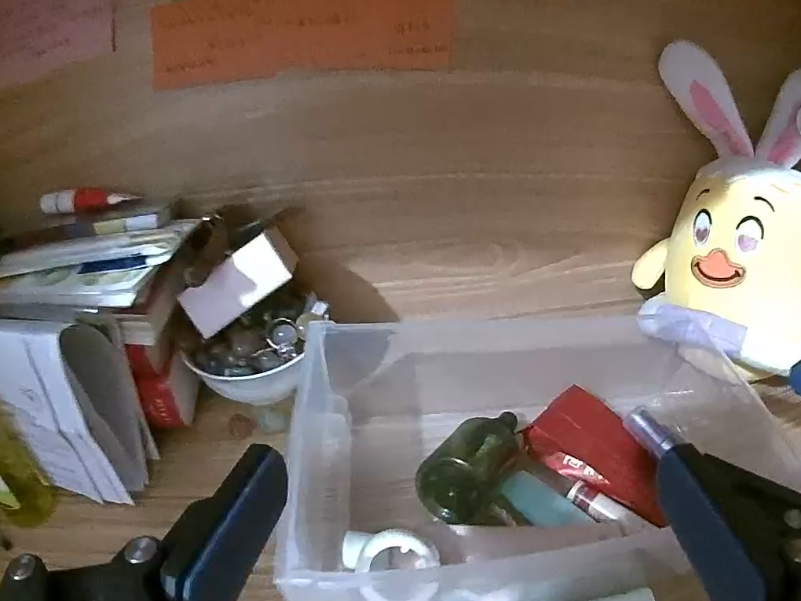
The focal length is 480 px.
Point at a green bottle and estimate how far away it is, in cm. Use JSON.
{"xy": [457, 480], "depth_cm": 23.2}
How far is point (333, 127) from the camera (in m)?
0.305
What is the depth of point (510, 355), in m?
0.309
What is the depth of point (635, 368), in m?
0.339
